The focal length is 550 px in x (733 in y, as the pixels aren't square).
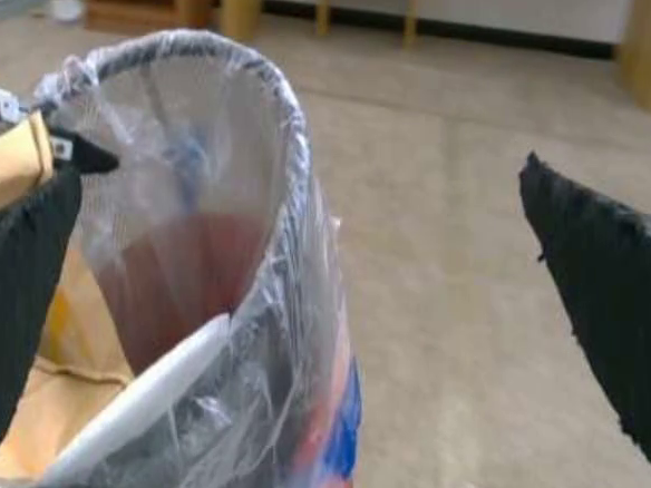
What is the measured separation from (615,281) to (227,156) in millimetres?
263

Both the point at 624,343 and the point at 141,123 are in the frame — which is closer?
the point at 624,343

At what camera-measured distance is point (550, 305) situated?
957mm

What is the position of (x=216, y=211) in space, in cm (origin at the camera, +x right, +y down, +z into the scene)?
(-7.1, -1.6, 34.8)

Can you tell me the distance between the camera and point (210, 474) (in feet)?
0.581

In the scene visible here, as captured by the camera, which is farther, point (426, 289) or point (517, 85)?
point (517, 85)

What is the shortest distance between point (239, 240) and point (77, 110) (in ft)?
0.393

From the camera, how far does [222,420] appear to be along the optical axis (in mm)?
175

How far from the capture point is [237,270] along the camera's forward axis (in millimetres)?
354

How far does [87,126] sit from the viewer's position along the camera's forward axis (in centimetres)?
32.9

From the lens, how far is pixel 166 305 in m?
0.367

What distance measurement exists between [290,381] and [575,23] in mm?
2224

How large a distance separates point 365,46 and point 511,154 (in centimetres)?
78.8

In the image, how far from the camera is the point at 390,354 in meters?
0.830

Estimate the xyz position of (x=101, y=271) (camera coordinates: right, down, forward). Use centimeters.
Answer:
(-14.5, 1.4, 34.0)

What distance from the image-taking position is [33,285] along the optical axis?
93mm

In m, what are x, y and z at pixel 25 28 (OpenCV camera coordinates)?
(-1.122, -0.603, 1.874)

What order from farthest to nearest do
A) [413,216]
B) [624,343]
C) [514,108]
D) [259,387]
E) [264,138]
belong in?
[514,108] > [413,216] > [264,138] > [259,387] > [624,343]

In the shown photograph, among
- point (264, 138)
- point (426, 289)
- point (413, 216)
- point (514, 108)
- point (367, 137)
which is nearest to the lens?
point (264, 138)

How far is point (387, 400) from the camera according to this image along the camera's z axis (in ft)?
2.504

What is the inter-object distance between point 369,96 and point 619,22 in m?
1.080

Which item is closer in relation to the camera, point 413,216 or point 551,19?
point 413,216

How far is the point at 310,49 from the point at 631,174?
1028 mm
